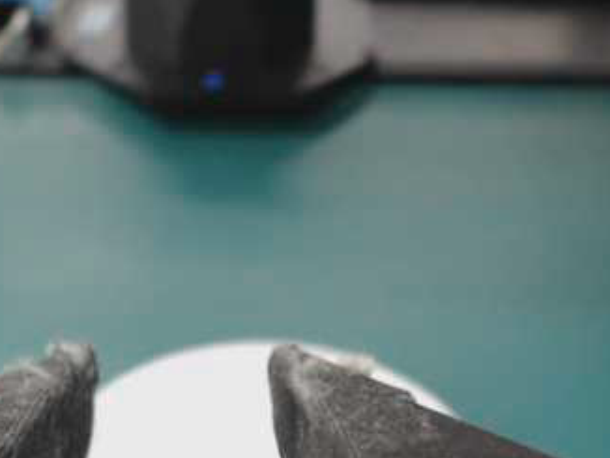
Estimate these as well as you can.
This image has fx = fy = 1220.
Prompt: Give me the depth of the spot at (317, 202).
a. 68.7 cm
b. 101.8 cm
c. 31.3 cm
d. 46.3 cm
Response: a

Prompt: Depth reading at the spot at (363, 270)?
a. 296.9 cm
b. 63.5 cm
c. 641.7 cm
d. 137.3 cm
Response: b

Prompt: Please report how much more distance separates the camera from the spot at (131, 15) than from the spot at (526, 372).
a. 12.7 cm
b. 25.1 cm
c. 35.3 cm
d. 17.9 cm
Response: d

